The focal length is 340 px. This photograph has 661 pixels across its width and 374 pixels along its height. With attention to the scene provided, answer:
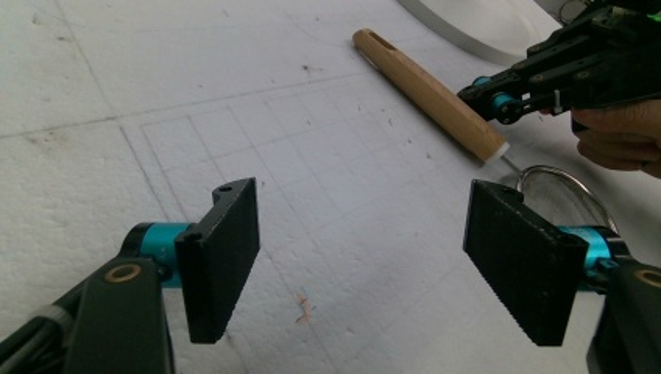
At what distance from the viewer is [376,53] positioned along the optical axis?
0.224 m

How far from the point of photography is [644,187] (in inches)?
11.87

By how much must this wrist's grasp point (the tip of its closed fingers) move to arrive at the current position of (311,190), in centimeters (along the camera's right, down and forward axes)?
(-1.9, -0.6, 4.1)

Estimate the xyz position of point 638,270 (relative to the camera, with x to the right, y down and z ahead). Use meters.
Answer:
(0.058, 0.016, 0.064)

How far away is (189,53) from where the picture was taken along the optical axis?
17.1 centimetres

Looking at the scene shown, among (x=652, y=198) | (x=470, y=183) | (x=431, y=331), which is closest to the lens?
(x=431, y=331)

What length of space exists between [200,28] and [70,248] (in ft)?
0.432

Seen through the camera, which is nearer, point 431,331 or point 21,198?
point 21,198

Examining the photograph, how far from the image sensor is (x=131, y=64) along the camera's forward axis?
0.153 meters

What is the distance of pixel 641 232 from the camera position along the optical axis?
0.256 metres

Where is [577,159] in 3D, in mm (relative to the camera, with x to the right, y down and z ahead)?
(204, -23, 278)

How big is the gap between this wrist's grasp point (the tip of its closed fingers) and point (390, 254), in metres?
0.049

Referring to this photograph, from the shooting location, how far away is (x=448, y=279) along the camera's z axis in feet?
0.519

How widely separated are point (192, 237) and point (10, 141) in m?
0.098

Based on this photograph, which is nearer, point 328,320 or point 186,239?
point 186,239

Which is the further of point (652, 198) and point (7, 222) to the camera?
point (652, 198)

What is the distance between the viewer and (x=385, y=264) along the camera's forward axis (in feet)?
0.490

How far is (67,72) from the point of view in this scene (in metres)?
0.138

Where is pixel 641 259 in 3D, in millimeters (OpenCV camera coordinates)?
(217, 50, 234)

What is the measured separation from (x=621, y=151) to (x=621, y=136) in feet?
0.046

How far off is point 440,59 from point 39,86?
0.845ft

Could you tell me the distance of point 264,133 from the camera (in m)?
0.162

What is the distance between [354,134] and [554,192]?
15.5cm

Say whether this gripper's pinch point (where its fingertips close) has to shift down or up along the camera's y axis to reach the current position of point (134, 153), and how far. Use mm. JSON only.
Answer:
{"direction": "up", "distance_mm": 21}

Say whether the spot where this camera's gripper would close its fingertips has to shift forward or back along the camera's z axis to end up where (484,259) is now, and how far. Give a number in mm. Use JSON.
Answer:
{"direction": "back", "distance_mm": 19}

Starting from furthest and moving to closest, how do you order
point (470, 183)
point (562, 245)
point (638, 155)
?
point (638, 155) > point (470, 183) > point (562, 245)
